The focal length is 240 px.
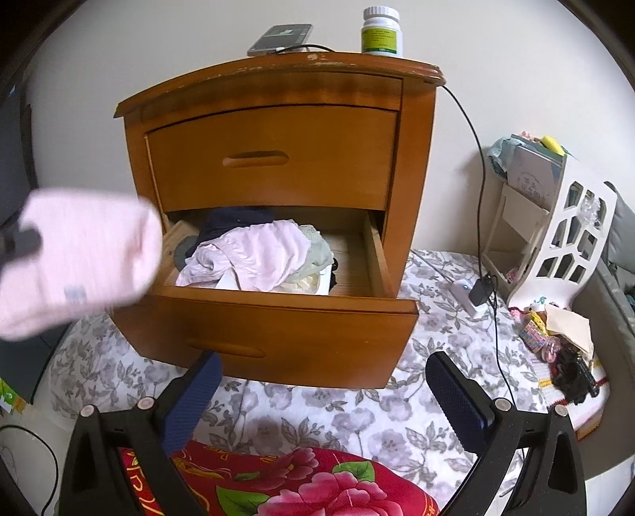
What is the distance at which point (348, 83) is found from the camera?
23.1cm

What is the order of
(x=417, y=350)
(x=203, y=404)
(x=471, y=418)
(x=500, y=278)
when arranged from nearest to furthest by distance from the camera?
(x=471, y=418) < (x=203, y=404) < (x=417, y=350) < (x=500, y=278)

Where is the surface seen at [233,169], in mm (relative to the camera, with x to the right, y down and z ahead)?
(-130, -161, 315)

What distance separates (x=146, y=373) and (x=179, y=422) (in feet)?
1.605

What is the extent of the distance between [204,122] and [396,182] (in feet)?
0.945

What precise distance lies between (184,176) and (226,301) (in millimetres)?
256

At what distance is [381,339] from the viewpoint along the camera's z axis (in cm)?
22.0

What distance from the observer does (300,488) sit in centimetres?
15.8

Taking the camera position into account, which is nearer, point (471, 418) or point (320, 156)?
point (471, 418)

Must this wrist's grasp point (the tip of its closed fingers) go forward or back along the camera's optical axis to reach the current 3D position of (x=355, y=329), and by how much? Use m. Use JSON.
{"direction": "forward", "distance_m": 0.083}

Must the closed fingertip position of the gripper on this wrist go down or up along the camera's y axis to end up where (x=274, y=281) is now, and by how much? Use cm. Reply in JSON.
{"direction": "up", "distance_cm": 3.4}

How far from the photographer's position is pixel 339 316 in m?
0.203

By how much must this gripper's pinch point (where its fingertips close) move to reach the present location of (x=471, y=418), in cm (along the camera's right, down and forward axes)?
(5.3, 1.4, -6.4)

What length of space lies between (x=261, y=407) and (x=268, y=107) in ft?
1.537

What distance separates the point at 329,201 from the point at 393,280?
17.9 cm

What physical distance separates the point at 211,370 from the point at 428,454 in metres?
0.398

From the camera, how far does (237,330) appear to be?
226 mm

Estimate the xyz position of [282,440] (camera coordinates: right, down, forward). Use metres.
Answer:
(-0.065, 0.264, 0.333)

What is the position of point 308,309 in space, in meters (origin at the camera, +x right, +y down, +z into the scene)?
(-0.011, 0.025, 0.201)

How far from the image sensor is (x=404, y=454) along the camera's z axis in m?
0.308

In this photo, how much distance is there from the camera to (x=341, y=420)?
1.195 ft

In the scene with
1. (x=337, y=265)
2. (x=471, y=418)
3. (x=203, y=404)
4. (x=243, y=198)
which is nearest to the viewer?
(x=471, y=418)

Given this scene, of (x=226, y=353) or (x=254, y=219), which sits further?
(x=254, y=219)

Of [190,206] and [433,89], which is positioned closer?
[433,89]

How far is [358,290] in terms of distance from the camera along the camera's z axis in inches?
14.34

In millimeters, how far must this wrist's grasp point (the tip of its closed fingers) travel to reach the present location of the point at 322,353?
118

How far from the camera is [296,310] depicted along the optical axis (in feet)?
0.662
